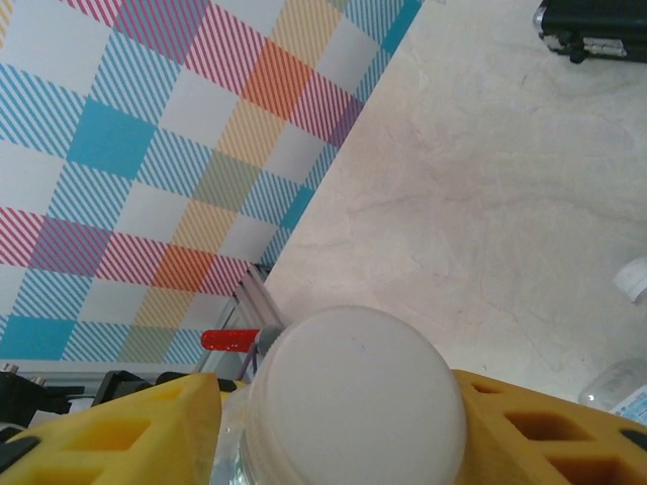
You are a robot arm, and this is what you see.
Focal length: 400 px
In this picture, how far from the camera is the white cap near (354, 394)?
Roughly 7.2 centimetres.

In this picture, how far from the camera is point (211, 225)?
Roughly 66.3 centimetres.

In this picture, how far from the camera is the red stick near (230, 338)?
Roughly 67.8 centimetres.

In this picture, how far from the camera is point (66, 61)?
Roughly 45.3 centimetres.

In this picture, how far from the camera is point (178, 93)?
Roughly 52.8 centimetres.

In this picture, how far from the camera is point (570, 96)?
Roughly 38.6 centimetres.

